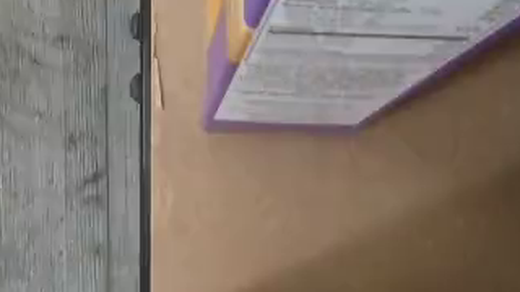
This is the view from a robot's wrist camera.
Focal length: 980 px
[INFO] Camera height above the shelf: 30.3 cm
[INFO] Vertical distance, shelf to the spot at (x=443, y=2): 15.1 cm
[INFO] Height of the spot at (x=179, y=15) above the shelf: 0.0 cm
